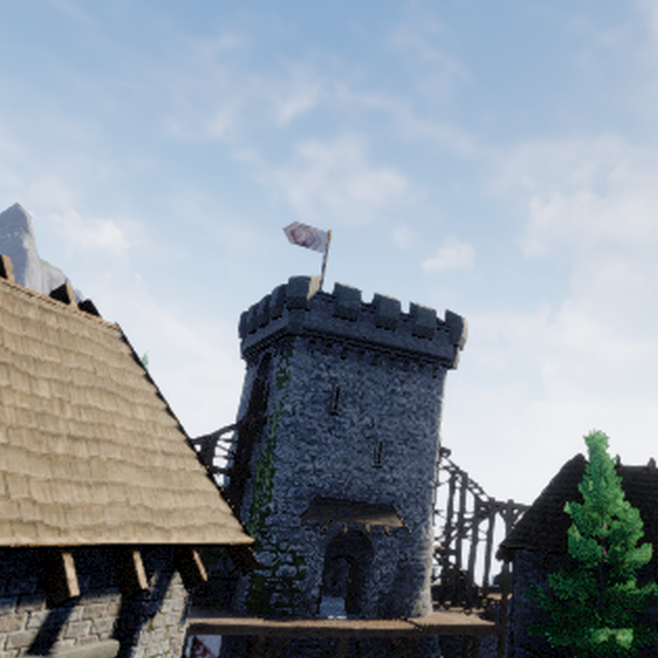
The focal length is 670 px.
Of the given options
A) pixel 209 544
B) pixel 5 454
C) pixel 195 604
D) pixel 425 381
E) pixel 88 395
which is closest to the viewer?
pixel 5 454

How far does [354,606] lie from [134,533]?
101 feet

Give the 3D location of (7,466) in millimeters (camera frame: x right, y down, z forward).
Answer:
(-3468, 1500, 8662)

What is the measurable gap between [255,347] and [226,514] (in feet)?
107

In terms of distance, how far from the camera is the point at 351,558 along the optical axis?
38.3 metres

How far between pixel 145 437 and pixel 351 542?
29194 millimetres

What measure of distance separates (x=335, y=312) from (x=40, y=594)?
30018 mm

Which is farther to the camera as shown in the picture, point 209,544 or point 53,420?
point 209,544

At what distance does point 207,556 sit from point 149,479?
27800mm

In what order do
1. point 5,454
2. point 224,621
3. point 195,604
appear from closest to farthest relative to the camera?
point 5,454
point 224,621
point 195,604

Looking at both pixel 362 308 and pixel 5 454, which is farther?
pixel 362 308

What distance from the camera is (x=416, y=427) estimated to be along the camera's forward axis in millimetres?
40162

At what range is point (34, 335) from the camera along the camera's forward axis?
33.9 feet

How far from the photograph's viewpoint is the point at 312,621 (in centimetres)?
3498

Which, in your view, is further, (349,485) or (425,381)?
(425,381)

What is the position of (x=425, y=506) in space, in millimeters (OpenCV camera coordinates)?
(5903, 10190, 39471)

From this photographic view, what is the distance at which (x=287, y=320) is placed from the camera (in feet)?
128

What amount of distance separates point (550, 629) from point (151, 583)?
14.6 metres

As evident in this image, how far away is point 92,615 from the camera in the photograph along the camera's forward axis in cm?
1006

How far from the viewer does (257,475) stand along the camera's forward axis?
3825cm

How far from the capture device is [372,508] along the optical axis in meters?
38.2

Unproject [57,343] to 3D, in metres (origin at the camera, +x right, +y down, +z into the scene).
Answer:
(-3.73, 0.15, 10.69)

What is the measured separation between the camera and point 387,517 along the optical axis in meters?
38.1
